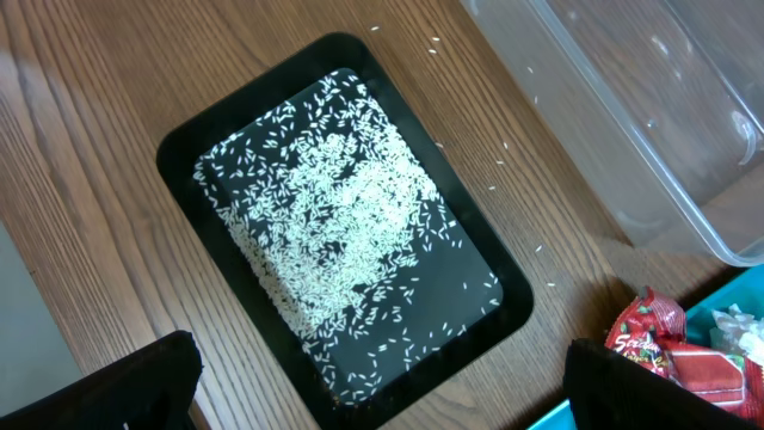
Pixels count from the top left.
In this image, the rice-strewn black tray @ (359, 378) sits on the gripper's left.
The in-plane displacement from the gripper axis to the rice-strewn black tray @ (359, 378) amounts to 19 millimetres to the left and 185 millimetres down.
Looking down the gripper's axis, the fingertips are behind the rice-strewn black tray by 155 millimetres.
